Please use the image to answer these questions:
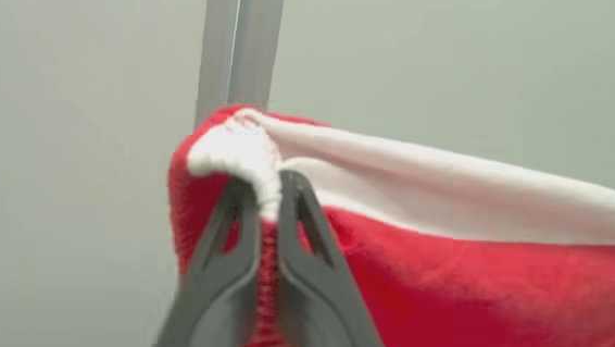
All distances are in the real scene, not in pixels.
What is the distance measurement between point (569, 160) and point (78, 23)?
766 millimetres

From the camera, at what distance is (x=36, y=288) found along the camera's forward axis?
0.435 m

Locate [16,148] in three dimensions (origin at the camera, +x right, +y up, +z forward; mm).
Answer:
(-225, 19, 384)

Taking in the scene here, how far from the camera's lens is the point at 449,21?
0.611 meters

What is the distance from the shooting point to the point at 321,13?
508 millimetres

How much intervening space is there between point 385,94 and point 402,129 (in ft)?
0.185

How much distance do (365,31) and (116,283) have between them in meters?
0.352

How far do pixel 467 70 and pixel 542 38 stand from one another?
0.135 m

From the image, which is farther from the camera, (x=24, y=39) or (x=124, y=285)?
(x=124, y=285)

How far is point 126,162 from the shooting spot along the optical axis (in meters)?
0.442

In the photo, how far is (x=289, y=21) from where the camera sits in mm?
490

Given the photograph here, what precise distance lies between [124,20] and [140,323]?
297mm

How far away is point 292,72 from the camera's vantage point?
1.692 ft

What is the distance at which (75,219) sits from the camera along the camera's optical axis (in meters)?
0.433

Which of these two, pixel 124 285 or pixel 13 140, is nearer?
pixel 13 140

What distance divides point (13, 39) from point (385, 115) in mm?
394

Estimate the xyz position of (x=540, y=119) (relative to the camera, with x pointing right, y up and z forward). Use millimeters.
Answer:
(328, 78, 785)

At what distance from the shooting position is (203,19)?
43.6 cm

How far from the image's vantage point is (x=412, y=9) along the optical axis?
1.880ft

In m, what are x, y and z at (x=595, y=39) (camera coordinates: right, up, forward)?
(0.405, 0.190, 0.785)
